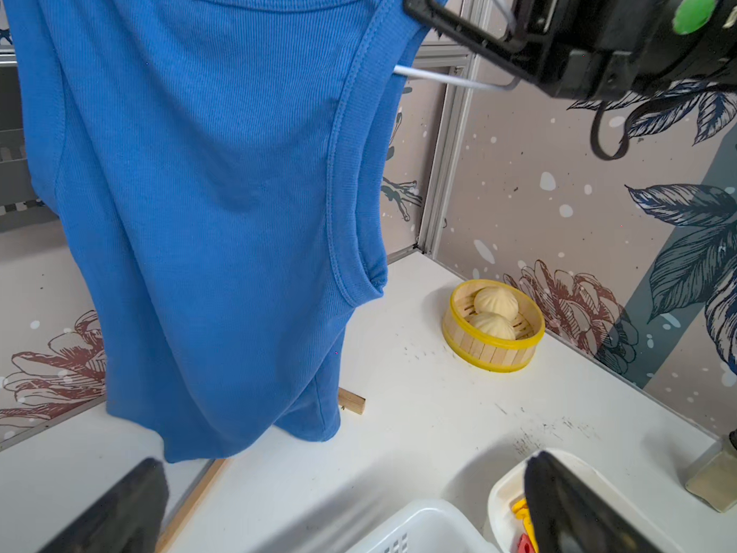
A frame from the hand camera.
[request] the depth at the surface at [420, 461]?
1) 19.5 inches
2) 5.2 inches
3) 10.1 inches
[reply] 1)
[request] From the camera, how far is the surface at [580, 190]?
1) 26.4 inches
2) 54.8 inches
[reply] 1)
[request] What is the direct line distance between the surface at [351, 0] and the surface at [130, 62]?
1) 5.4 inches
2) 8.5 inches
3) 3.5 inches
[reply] 1)
